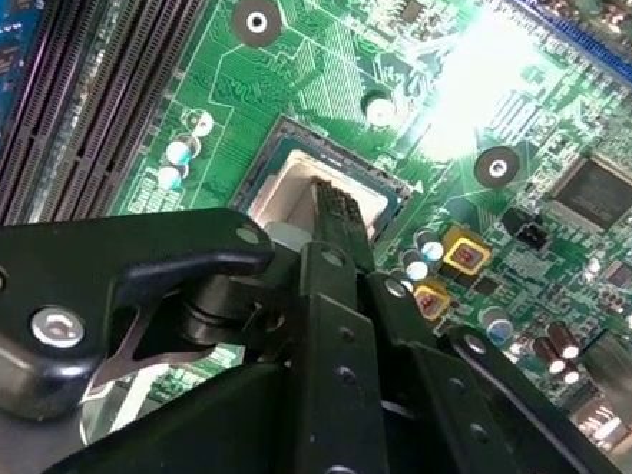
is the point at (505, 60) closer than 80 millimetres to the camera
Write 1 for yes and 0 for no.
0

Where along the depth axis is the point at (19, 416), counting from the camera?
It's 67 millimetres away.

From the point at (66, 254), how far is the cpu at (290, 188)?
Straight line: 80 millimetres.

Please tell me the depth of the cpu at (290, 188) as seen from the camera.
It's about 154 millimetres away.

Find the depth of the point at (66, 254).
I'd say 82 millimetres.

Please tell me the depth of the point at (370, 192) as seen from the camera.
I'd estimate 155 millimetres.

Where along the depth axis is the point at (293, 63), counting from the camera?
It's about 144 millimetres away.

